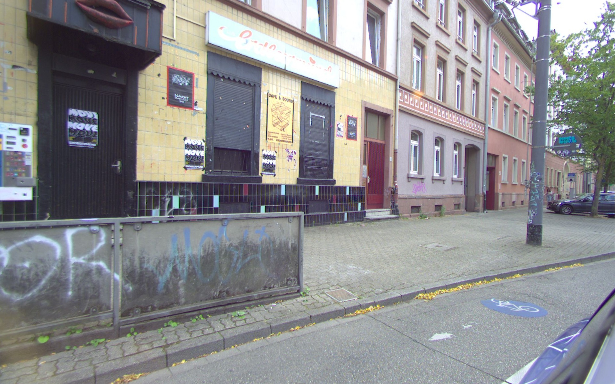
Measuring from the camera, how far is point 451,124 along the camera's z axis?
1508 centimetres

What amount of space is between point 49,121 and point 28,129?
642 millimetres

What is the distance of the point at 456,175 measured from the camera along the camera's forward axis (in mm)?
16282

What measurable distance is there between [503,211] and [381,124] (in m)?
11.8

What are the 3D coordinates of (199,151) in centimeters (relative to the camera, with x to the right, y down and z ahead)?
(-220, -75, 670)

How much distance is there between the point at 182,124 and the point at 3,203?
301cm

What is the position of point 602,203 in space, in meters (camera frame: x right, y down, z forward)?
(17.79, 0.88, 18.89)

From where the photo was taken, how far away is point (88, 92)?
5478 mm

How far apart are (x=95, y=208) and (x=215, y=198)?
2163 millimetres

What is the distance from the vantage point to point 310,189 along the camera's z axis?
8809mm

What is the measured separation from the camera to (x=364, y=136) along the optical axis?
10790 mm

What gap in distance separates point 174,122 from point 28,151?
7.87 feet

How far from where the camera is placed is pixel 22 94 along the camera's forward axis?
4770 mm

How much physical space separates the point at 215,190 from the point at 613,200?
24280mm

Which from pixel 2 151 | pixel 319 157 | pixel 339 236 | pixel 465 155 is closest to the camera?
pixel 2 151

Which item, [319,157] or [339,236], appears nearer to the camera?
[339,236]

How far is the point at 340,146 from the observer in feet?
32.0

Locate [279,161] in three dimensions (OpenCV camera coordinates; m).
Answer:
(-0.61, -0.67, 8.17)

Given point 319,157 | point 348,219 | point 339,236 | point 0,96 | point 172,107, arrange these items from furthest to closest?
point 348,219 > point 319,157 > point 339,236 > point 172,107 > point 0,96

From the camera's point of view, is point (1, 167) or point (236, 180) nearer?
point (1, 167)

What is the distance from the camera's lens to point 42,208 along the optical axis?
498 cm

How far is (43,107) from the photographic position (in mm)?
4923

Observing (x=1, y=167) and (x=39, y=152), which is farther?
(x=39, y=152)
